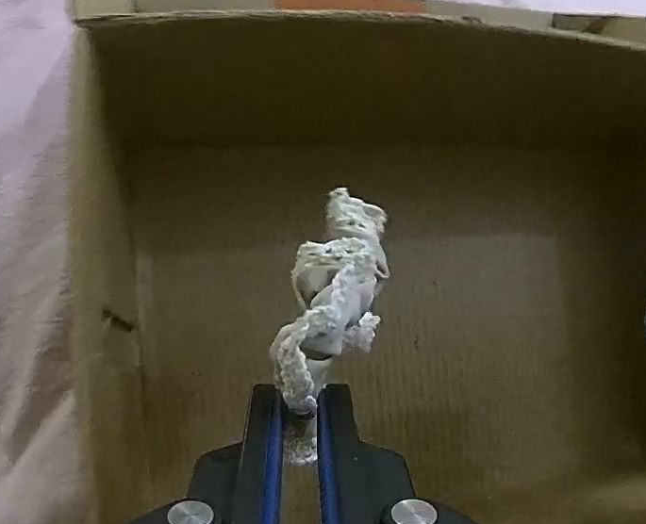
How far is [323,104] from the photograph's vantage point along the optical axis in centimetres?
22.3

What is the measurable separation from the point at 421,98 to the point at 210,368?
141 mm

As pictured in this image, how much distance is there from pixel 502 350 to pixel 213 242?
14.3 cm

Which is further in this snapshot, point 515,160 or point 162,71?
point 515,160

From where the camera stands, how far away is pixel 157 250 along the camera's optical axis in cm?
24.4

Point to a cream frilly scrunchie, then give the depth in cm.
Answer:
(338, 282), 11.8 cm

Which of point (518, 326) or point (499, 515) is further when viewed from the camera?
point (518, 326)

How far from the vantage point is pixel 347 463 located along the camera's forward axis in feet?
0.31

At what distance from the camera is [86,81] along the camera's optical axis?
5.98 inches

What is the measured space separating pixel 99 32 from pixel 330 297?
0.356 feet

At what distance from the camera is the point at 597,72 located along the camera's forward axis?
8.13 inches

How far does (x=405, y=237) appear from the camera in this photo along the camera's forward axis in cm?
26.7

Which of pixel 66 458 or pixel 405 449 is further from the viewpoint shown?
pixel 405 449

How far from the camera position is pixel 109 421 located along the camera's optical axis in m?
0.16

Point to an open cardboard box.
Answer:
(107, 210)

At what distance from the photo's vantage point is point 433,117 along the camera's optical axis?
245 millimetres

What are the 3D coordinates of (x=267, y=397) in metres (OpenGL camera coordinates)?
(-0.011, -0.028, -0.117)

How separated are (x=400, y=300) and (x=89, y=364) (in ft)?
0.50

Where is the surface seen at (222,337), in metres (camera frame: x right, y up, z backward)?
(-0.043, -0.032, -0.243)
